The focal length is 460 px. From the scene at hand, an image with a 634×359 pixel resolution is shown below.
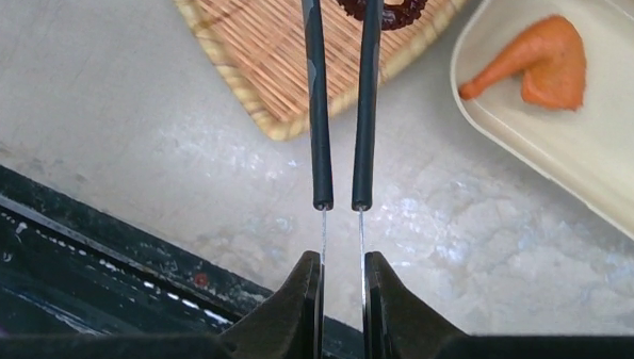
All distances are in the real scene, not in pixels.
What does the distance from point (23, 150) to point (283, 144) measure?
0.656ft

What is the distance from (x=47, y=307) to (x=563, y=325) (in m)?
0.392

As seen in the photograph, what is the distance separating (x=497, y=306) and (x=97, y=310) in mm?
305

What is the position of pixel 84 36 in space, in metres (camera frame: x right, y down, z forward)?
(-0.154, -0.095, 0.321)

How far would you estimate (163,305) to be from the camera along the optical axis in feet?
1.186

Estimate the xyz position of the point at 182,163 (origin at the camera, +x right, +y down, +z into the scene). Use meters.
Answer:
(-0.093, -0.011, 0.330)

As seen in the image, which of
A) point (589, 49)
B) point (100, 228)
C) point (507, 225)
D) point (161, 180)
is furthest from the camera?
point (100, 228)

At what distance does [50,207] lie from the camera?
366 millimetres

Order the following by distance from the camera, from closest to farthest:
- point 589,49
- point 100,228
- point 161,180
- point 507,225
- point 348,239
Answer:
point 589,49 → point 507,225 → point 348,239 → point 161,180 → point 100,228

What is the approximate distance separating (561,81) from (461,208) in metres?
0.097

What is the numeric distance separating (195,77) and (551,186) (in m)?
0.238

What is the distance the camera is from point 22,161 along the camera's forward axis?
1.176 feet

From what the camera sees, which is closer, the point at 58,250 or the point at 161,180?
the point at 161,180

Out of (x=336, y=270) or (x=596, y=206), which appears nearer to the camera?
(x=596, y=206)

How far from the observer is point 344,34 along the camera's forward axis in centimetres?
26.8

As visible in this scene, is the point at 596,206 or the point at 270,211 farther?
the point at 270,211

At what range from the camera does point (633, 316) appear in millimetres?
286

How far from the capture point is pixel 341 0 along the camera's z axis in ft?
0.493

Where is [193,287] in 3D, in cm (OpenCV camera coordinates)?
(-9.3, 8.2, 35.7)

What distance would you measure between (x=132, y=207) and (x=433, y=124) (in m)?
0.223

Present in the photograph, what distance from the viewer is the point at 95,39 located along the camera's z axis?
0.320 metres

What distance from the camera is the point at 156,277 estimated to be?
36.2cm

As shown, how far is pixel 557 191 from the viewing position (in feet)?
0.910
